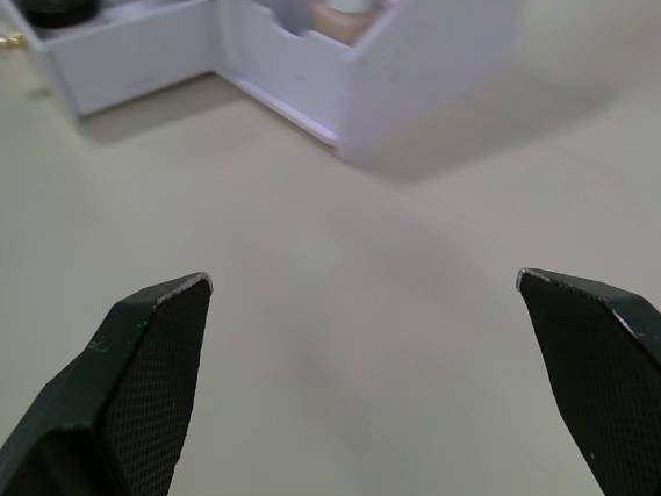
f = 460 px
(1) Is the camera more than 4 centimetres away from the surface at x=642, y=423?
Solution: Yes.
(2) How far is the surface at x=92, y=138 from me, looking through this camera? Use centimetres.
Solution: Around 28.5 centimetres.
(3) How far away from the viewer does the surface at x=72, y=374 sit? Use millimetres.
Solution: Around 60 millimetres.
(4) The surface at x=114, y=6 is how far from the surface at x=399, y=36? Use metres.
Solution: Around 0.261 metres.
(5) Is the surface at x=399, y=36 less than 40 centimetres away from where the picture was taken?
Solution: Yes.
